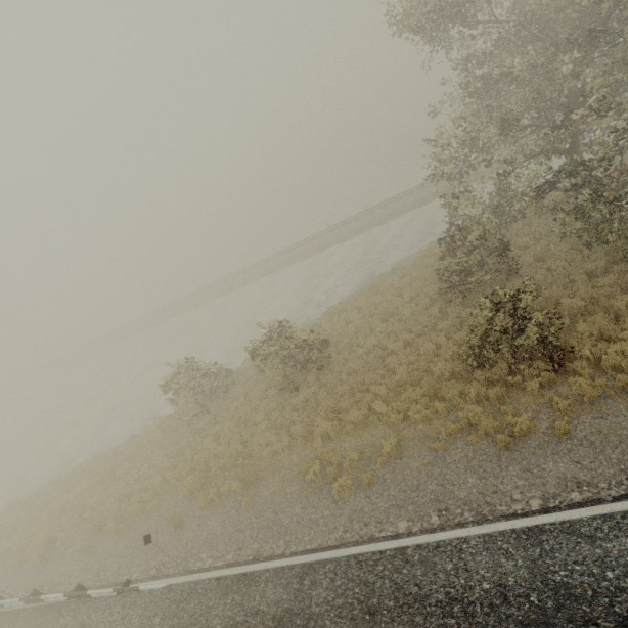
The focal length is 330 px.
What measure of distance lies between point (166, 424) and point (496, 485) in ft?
49.9

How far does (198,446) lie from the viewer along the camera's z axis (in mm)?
14766

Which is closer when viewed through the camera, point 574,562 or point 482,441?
point 574,562

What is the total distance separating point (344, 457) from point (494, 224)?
35.4 ft

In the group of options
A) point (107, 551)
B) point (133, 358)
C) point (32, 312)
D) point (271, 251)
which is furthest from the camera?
point (32, 312)

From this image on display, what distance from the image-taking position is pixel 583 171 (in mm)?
10063

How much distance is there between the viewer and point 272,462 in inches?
463

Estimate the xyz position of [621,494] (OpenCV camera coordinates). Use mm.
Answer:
(6141, 3609, 6540)

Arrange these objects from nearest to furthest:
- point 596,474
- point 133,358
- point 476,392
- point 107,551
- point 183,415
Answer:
point 596,474 < point 476,392 < point 107,551 < point 183,415 < point 133,358

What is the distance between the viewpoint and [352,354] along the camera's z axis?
14.8 m

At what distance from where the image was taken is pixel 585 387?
8383 mm

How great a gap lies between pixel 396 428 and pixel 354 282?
13.5 m

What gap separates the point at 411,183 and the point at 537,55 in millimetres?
29235

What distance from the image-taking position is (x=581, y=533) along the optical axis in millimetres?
6209

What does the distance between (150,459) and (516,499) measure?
50.3 ft

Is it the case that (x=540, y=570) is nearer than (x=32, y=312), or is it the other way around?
(x=540, y=570)

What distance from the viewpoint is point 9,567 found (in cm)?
1375

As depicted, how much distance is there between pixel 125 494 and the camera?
558 inches

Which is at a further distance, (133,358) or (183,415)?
(133,358)

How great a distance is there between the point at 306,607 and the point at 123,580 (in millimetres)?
7063

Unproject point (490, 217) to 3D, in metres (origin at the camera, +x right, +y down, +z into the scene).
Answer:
(7.59, -4.16, 14.20)

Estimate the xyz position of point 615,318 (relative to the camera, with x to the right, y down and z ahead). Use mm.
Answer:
(9450, 145, 10336)
